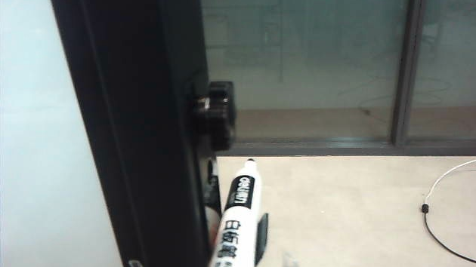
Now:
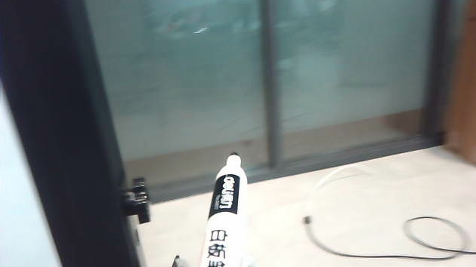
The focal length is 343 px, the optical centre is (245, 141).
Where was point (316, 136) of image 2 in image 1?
[454, 116]
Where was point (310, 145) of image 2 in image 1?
[443, 127]
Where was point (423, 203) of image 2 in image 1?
out of view
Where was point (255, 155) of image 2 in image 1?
[374, 126]
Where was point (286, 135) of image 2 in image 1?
[416, 111]
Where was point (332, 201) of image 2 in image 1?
[459, 194]
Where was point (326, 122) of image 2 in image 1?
[470, 102]
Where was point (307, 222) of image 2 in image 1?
[424, 210]
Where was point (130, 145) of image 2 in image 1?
[246, 100]
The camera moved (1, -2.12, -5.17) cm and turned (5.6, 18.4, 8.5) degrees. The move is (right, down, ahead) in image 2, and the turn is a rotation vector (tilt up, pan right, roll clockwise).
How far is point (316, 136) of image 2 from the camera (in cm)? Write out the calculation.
In image 1: (454, 116)
Lens distortion: small
Corrected for the turn = (454, 116) rotated by (-5.6, -18.4, -8.5) degrees = (321, 132)
Parallax in x = 321 - 316 = 5 px, too small to triangulate
Depth: about 202.8 cm
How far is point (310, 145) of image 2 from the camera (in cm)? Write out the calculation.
In image 1: (443, 127)
Lens distortion: small
Corrected for the turn = (443, 127) rotated by (-5.6, -18.4, -8.5) degrees = (314, 142)
Parallax in x = 314 - 310 = 4 px, too small to triangulate
Depth: about 204.2 cm
